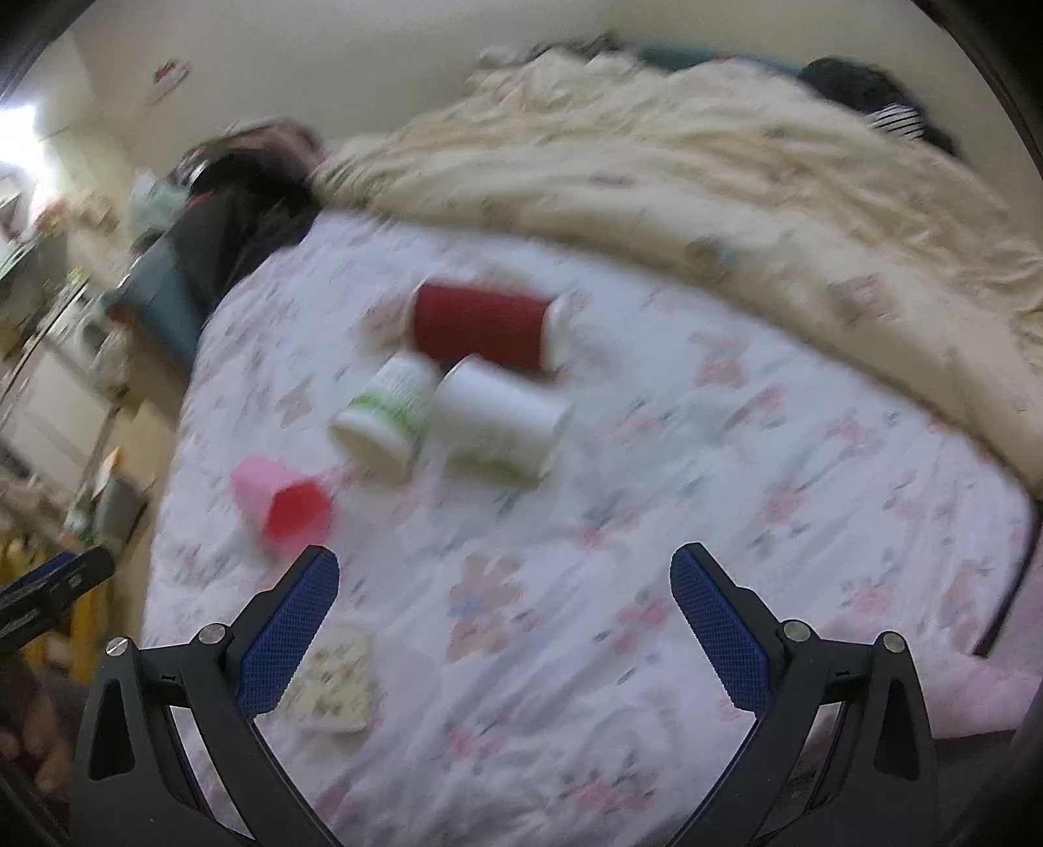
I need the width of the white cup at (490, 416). About 0.087m.
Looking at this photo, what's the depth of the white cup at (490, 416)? About 0.257m.
